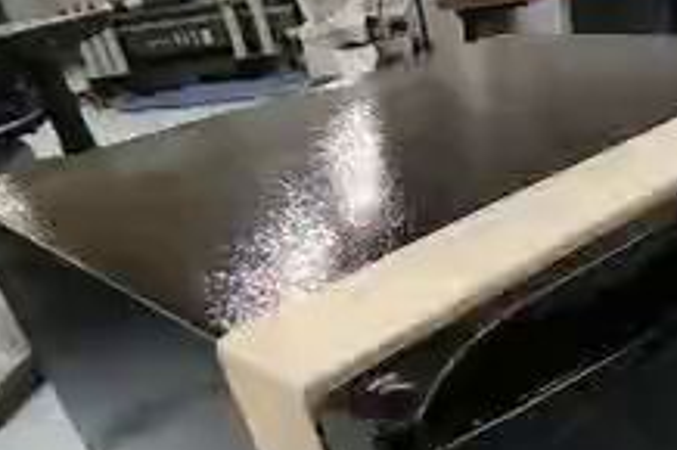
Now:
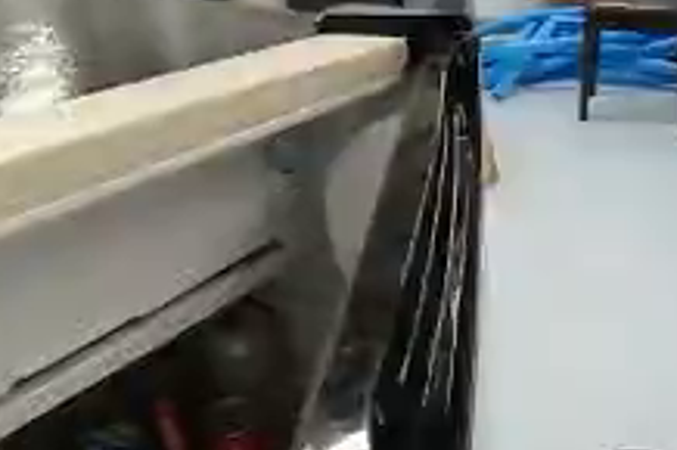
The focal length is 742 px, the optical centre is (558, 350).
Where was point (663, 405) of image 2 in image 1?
out of view
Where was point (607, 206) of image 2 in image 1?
out of view
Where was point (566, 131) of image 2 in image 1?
out of view
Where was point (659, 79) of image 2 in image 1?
out of view
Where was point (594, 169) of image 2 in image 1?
out of view
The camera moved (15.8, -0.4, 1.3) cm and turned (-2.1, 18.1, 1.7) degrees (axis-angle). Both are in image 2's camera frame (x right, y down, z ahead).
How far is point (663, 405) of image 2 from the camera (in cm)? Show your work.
In image 1: out of view, so can't triangulate
Estimated depth ≈ 144.9 cm
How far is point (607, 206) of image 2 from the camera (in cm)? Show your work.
In image 1: out of view, so can't triangulate
Estimated depth ≈ 227.5 cm
